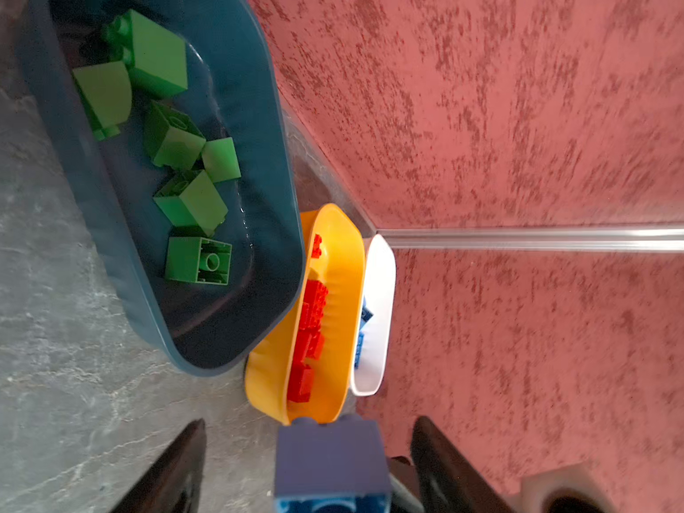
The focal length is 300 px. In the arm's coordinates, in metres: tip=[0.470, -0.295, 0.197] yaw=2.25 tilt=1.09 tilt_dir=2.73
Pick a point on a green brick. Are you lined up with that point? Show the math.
Green brick: pixel (148, 47)
Where the gripper would land if lowered straight down: (306, 438)
Error right in the image: about 0.042 m, ignoring height (the point only appears left of the landing spot because of the viewpoint)
Error up in the image: about 0.177 m
Image right, in the arm's axes = (cos(yaw), sin(yaw)) = (cos(2.25), sin(2.25)) = (-0.628, 0.778)
Image up, in the arm's axes = (-sin(yaw), cos(yaw)) = (-0.778, -0.628)
Move = error right * image right + error up * image up = 0.042 * (-0.628, 0.778) + 0.177 * (-0.778, -0.628) = (-0.164, -0.078) m
Target = tip + move = (0.470, -0.295) + (-0.164, -0.078) = (0.306, -0.373) m
Length of the move = sqrt((-0.164)^2 + (-0.078)^2) = 0.182 m
Lined up (within 0.02 m)? 0.182 >= 0.02, so no
